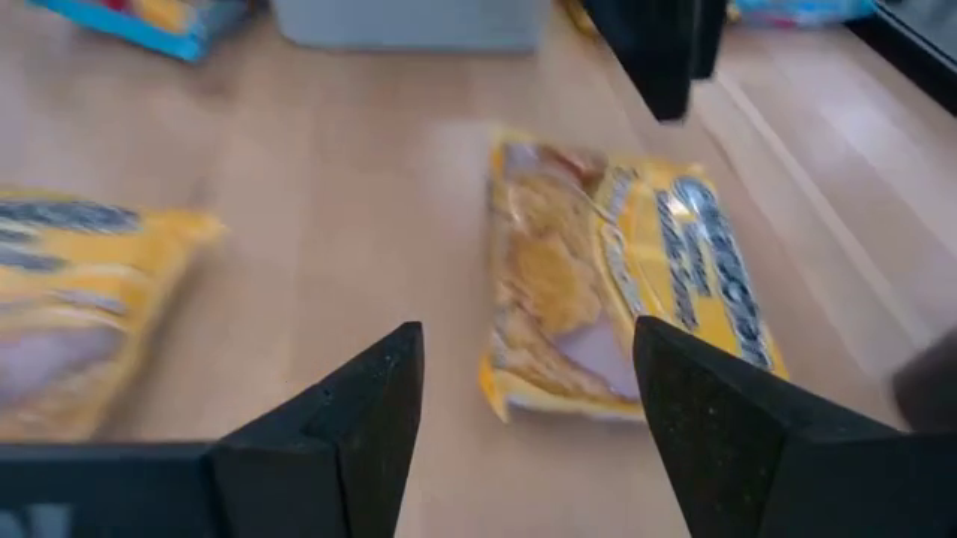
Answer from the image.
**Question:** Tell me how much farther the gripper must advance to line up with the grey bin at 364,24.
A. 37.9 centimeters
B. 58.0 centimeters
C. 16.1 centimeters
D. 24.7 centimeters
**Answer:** D

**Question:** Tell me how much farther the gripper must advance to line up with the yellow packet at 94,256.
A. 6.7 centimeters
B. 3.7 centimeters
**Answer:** A

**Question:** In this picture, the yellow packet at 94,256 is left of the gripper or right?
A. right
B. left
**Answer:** B

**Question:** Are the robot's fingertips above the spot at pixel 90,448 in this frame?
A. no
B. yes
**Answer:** B

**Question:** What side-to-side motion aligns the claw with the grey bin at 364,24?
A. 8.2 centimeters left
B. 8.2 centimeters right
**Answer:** A

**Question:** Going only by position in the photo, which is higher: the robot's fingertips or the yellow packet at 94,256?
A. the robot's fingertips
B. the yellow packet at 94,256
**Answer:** B

